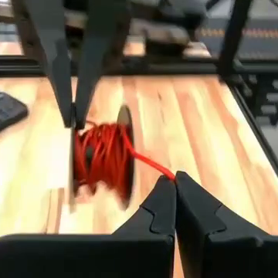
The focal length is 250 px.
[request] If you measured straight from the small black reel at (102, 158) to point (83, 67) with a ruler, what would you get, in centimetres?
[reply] 5.7 centimeters
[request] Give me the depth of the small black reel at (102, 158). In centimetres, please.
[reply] 15.0 centimeters
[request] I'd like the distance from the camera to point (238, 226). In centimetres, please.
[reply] 5.9 centimeters
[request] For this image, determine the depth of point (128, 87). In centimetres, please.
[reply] 62.2 centimeters
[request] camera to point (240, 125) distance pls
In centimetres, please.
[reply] 53.5 centimeters
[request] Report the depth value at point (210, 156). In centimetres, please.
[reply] 47.2 centimeters
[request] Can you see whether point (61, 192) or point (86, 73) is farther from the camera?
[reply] point (61, 192)
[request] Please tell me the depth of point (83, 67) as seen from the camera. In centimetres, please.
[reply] 15.7 centimeters
